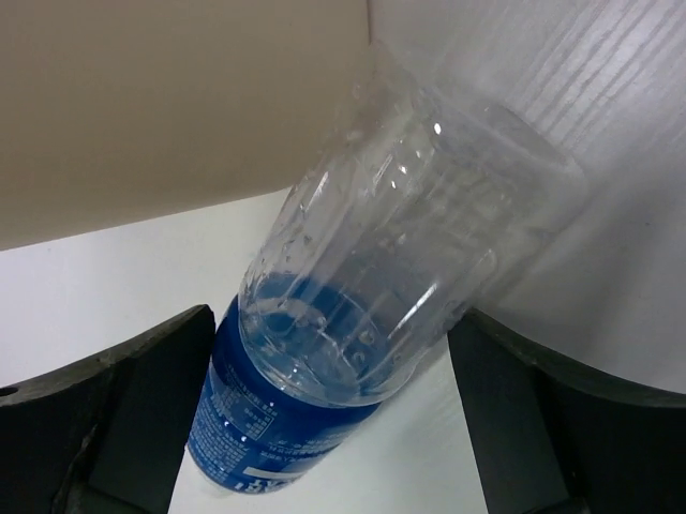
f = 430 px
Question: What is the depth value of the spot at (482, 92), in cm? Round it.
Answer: 13 cm

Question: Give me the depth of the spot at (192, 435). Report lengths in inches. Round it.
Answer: 6 in

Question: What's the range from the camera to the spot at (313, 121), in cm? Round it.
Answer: 15 cm

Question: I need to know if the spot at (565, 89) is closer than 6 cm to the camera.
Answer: nope

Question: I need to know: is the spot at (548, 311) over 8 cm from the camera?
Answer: yep

